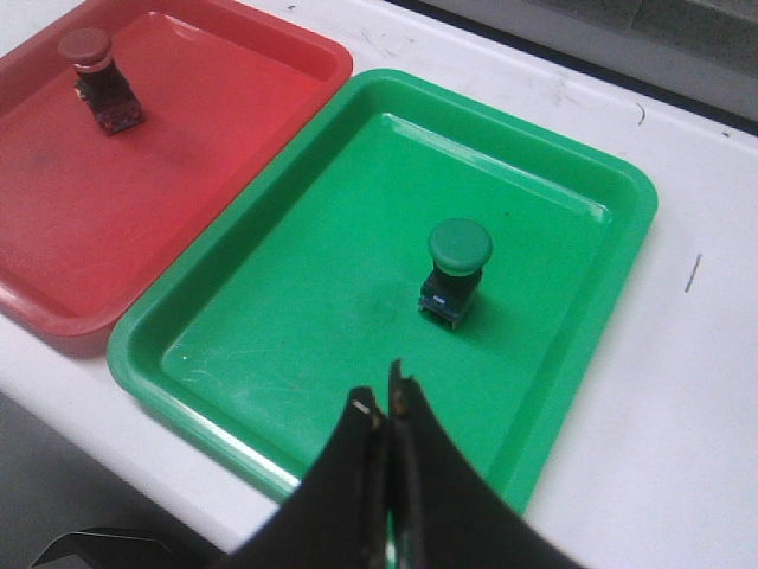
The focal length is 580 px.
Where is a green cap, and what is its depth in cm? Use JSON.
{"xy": [458, 242], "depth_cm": 34.2}
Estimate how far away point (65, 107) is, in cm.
49.9
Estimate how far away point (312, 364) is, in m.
0.378
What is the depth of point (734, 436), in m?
0.360
